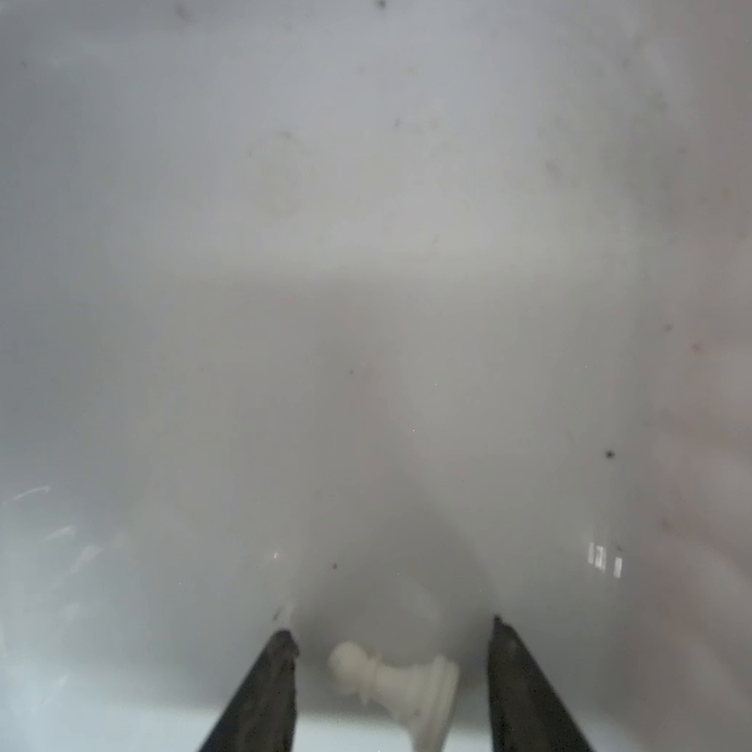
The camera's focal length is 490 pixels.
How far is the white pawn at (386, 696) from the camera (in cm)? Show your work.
True span ≈ 2.4 cm
Opposite edges: (337, 686), (452, 710)
Span in pixels = √((452 − 337)² + (710 − 686)²) = 117 px
Distance = focal length × true span / span in pixels = 490 × 2.4 / 117 = 10.1 cm
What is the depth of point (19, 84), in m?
0.084
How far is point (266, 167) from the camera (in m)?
0.083
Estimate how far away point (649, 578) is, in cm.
9.3
